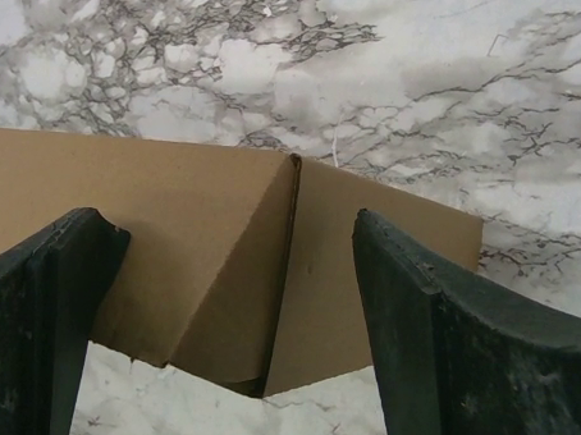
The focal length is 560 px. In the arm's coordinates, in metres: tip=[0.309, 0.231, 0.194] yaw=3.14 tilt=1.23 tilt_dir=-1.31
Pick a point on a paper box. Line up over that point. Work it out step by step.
Paper box: at (230, 305)
Where the gripper would land: (228, 222)
Offset right in the picture ≈ 0.010 m
Offset up in the picture ≈ -0.022 m
Picture right, in the arm's axes = (cos(yaw), sin(yaw)) = (cos(3.14), sin(3.14)) = (-1.000, 0.002)
Picture up, in the arm's axes = (-sin(yaw), cos(yaw)) = (-0.002, -1.000)
Move = offset right * picture right + offset up * picture up = 0.010 * (-1.000, 0.002) + (-0.022) * (-0.002, -1.000) = (-0.010, 0.022) m
Target = tip + move = (0.309, 0.231) + (-0.010, 0.022) = (0.299, 0.253) m
Length of the move = sqrt((-0.010)^2 + 0.022^2) = 0.024 m
Already lined up (within 0.02 m)? 0.024 >= 0.02, so no
